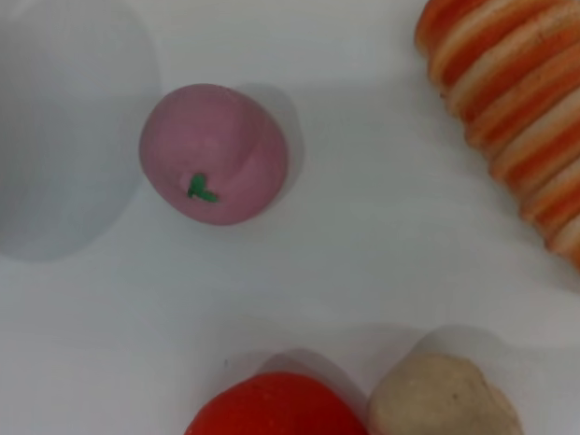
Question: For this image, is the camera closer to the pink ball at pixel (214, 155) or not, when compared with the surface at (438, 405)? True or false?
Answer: False.

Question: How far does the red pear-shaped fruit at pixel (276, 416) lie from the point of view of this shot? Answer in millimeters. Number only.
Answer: 213

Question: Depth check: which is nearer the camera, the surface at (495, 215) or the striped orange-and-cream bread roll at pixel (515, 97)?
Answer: striped orange-and-cream bread roll at pixel (515, 97)

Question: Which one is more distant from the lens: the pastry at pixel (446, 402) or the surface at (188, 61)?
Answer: surface at (188, 61)

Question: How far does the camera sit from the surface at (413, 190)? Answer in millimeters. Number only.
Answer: 246

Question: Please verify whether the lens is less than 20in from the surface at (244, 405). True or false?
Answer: True.

